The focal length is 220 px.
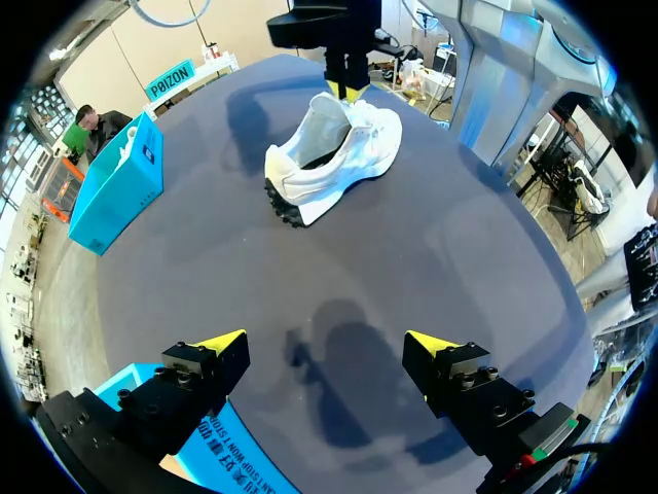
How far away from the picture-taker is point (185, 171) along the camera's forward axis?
41.9cm

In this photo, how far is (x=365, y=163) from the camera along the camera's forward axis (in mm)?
308

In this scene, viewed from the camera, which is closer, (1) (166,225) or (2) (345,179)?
(2) (345,179)

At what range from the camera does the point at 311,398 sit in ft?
0.766

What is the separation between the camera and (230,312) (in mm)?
285

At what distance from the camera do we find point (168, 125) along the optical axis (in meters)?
0.564

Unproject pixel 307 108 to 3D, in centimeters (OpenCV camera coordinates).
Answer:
(-4.8, -35.9, 45.8)

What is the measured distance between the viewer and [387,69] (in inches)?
72.27

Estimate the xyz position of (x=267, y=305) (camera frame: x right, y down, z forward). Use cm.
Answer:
(-8.2, 7.3, 28.6)

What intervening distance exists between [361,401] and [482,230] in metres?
0.324

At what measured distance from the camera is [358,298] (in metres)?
0.279

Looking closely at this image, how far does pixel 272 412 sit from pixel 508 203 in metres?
0.541

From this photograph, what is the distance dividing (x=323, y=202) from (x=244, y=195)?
15.5 cm

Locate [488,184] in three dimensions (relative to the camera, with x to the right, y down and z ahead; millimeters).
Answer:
(324, -135, 331)

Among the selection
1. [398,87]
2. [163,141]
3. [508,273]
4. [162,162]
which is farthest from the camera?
[398,87]

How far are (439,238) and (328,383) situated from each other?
0.260m

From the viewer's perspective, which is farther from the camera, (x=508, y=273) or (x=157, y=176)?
(x=157, y=176)

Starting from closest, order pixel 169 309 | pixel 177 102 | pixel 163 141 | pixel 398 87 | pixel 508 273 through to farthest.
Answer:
1. pixel 508 273
2. pixel 169 309
3. pixel 163 141
4. pixel 177 102
5. pixel 398 87

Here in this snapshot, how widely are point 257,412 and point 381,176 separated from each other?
0.417 metres

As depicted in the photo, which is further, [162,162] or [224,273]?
[162,162]

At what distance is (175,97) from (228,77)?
99.6 cm

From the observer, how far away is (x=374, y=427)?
0.688 feet

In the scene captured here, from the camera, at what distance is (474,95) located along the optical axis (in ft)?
1.431
